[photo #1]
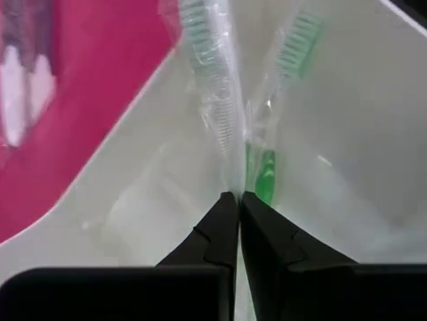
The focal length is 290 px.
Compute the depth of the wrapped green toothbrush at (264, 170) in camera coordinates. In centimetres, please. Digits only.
15.4
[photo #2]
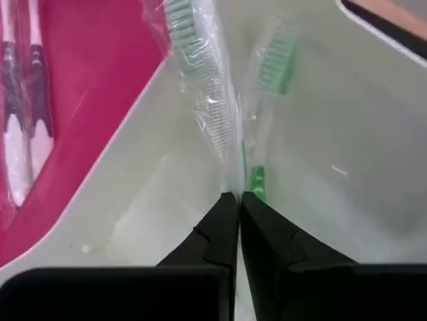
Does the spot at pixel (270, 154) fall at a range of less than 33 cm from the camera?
yes
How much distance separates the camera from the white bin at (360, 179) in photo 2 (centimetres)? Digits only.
14.2
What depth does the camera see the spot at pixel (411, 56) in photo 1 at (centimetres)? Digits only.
13.2
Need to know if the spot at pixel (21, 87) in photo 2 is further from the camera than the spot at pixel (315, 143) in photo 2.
yes
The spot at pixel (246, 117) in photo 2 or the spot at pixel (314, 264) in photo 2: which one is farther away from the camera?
spot at pixel (246, 117) in photo 2
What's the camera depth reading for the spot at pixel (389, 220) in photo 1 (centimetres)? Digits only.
14.0
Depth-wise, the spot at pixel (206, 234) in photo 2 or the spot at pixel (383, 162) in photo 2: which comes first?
spot at pixel (206, 234) in photo 2
